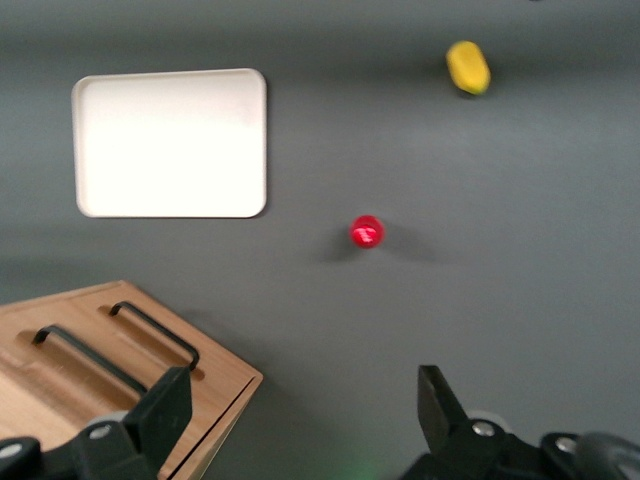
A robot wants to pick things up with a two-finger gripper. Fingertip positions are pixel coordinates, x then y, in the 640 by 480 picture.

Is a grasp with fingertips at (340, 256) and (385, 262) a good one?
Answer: No

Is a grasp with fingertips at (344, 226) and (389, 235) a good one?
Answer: Yes

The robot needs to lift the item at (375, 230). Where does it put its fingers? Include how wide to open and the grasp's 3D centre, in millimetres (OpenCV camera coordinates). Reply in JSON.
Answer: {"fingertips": [[363, 215], [371, 253]], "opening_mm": 56, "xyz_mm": [62, -9, 560]}

